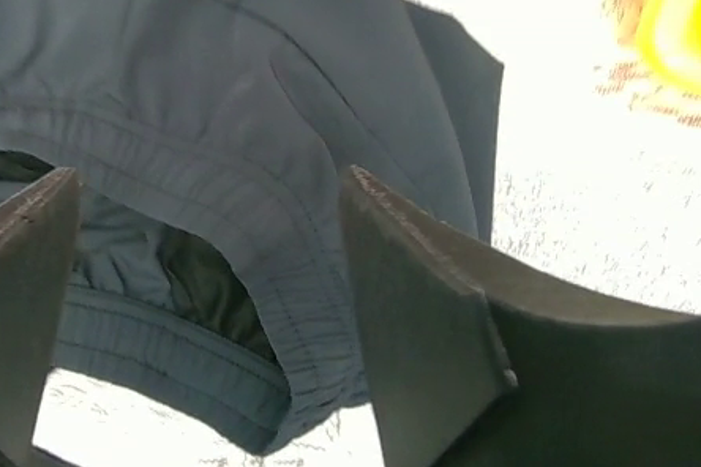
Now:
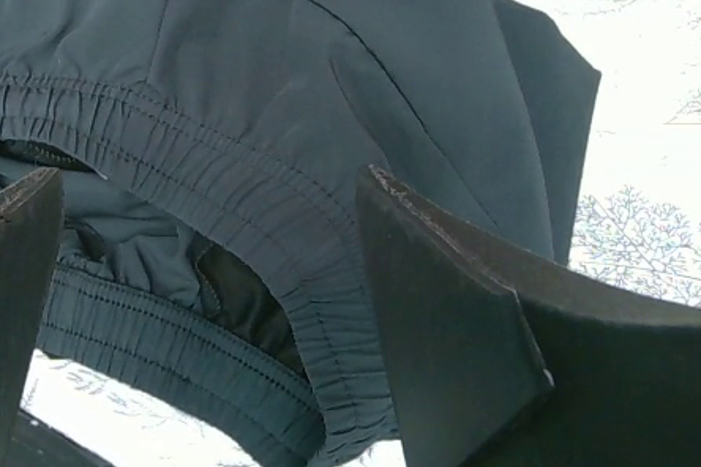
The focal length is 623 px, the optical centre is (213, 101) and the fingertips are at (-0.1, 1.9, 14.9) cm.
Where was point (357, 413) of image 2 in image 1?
[318, 374]
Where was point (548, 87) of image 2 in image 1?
[459, 78]
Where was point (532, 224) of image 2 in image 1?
[455, 194]
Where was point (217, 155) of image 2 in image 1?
[177, 155]
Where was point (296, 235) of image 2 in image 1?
[250, 215]
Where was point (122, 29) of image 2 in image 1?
[86, 50]
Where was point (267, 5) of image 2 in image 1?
[213, 21]
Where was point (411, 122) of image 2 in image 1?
[344, 111]
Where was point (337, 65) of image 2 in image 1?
[277, 67]
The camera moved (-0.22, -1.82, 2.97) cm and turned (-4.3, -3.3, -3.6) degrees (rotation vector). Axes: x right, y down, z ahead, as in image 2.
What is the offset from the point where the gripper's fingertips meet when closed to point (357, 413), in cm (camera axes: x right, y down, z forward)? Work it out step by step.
In image 1: (318, 374)
Lens distortion: small
Without the rotation = (318, 374) rotated by (4.3, 3.3, 3.6) degrees = (336, 329)
Parallax in y = 329 − 413 = -84 px
Pixels from centre = 329 − 101 = 228 px
Depth = (focal length × move down − pixels from centre × move ahead) ÷ parallax = (623 × (-1.82) − 228 × 2.97) ÷ (-84) = (-1133.86 − 677.16) ÷ (-84) = -1811.02 ÷ (-84) = 21.6 cm
Right of the camera = (x − centre x) × depth ÷ focal length = (357 − 213) × 21.6 ÷ 623 = 5.0 cm
Down from the camera = (y − centre y) × depth ÷ focal length = (413 − 101) × 21.6 ÷ 623 = 10.8 cm
From the fingertips = (right, down, depth) − fingertips = (5.0, 10.8, 21.6) − (-0.1, 1.9, 14.9) = (5.1, 8.9, 6.7) cm
Between the fingers? no
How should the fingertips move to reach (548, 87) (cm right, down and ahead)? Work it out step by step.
In image 1: (459, 78)
Lens distortion: small
Without the rotation = (459, 78) rotated by (4.3, 3.3, 3.6) degrees = (505, 47)
Parallax in x = 505 − 548 = -43 px
Pixels from centre = 505 − 213 = 292 px
Depth = (focal length × move right − pixels from centre × move ahead) ÷ parallax = (623 × (-0.22) − 292 × 2.97) ÷ (-43) = (-137.06 − 867.24) ÷ (-43) = -1004.3 ÷ (-43) = 23.4 cm
Right of the camera ≈ 12.8 cm
Down from the camera ≈ -0.5 cm
From the fingertips = (right, down, depth) − fingertips = (12.8, -0.5, 23.4) − (-0.1, 1.9, 14.9) = (12.9, -2.4, 8.5) cm
Between the fingers? no
